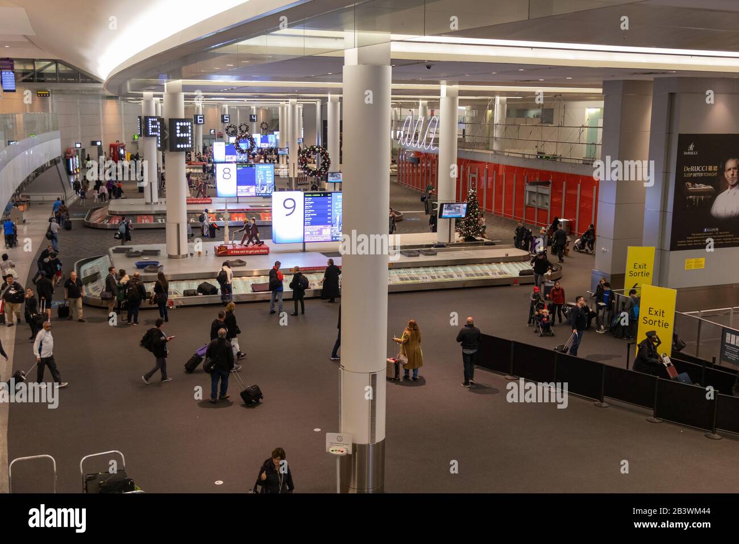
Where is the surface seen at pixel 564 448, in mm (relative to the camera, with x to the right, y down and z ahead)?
(2880, 2604, 10797)

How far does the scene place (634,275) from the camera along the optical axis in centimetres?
1658

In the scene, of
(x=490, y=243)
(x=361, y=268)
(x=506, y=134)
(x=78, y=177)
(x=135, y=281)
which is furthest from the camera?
(x=78, y=177)

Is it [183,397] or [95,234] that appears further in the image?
[95,234]

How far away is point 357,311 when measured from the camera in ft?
28.7

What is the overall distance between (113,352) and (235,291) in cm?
531

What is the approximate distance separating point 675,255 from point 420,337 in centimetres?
793

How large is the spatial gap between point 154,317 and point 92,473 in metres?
9.53

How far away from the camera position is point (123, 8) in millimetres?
11836

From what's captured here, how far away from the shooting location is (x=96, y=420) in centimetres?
1152

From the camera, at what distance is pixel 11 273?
57.4 feet

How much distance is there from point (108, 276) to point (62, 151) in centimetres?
3503

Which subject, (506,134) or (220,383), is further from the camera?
(506,134)

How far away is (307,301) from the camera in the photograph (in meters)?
20.2

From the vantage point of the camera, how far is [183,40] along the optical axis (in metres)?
10.8

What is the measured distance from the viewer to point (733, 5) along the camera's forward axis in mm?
6832

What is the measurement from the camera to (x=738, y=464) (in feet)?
34.0

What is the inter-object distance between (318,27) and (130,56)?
12189mm

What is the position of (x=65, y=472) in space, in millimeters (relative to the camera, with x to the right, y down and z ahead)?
(-4018, 2650, 9680)

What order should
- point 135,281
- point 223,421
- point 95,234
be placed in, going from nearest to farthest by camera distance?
point 223,421
point 135,281
point 95,234

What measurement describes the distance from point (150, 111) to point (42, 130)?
5.30 m

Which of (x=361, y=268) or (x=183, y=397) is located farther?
(x=183, y=397)
